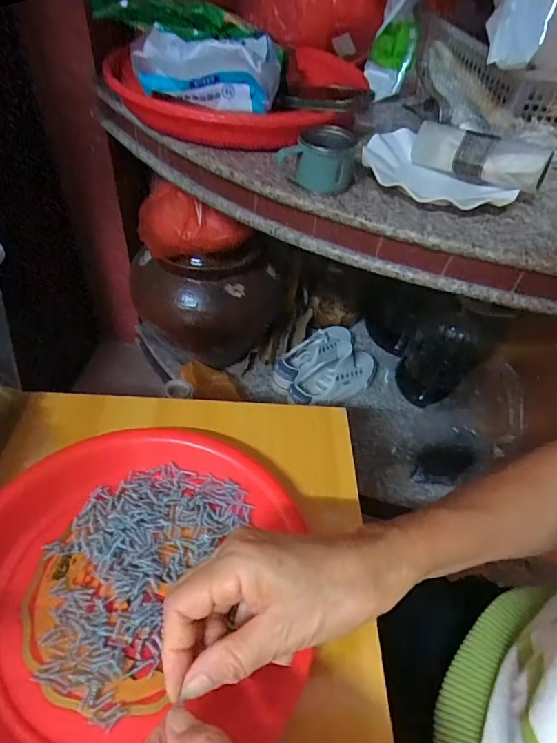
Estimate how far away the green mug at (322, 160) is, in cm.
52.0
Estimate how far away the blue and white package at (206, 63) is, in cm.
53.3
